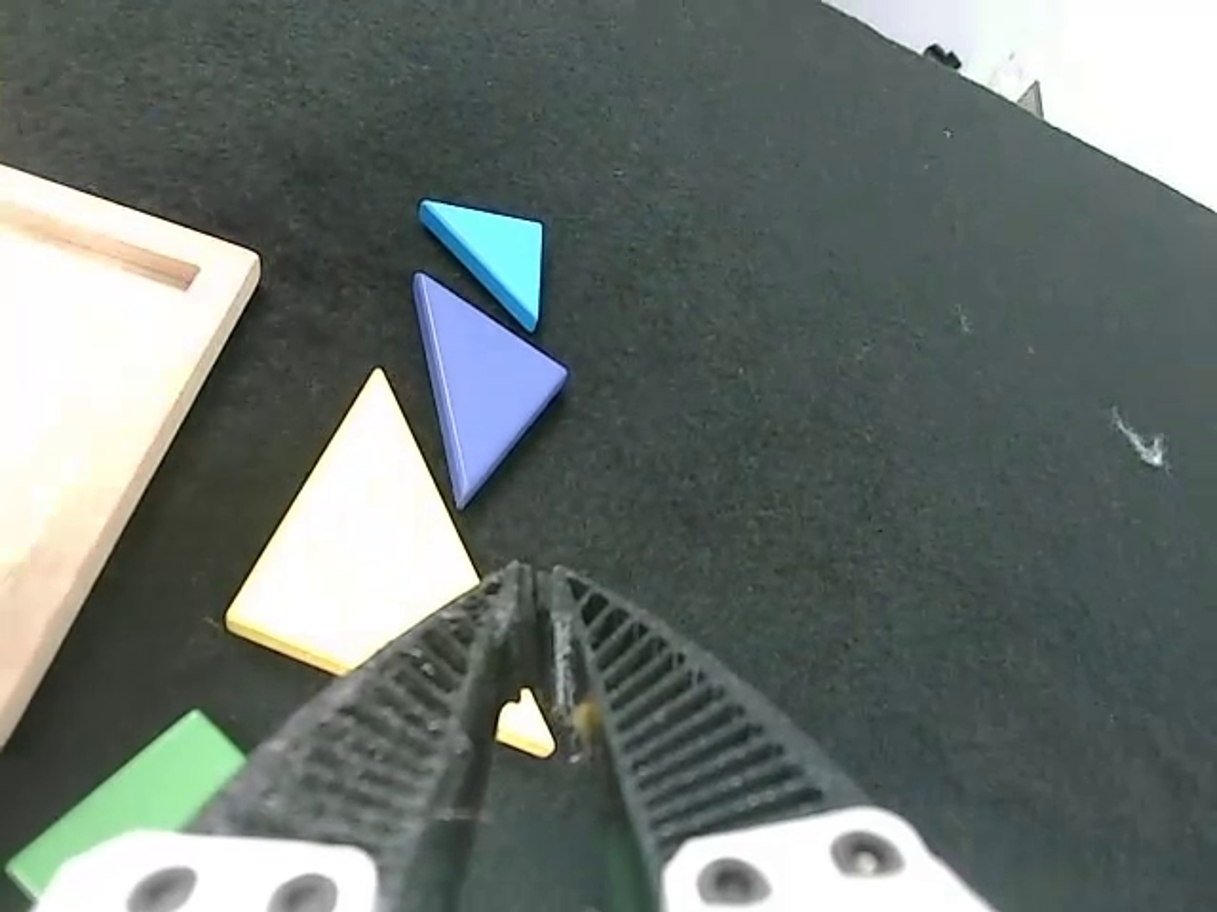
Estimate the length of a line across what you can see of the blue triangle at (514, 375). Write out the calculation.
Actual size ≈ 3.4 cm
Opposite edges: (434, 392), (561, 366)
Size in pixels = √((561 - 434)² + (392 - 366)²) = 130 px
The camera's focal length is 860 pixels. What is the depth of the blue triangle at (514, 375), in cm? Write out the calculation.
Distance from the camera = focal length · actual size / size in pixels = 860 · 3.4 / 130 = 22.5 cm
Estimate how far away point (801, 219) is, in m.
0.284
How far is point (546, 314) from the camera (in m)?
0.233
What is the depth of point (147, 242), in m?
0.204
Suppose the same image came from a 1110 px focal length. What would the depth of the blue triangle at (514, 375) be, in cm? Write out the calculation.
Distance from the camera = focal length · actual size / size in pixels = 1110 · 3.4 / 130 = 29.0 cm
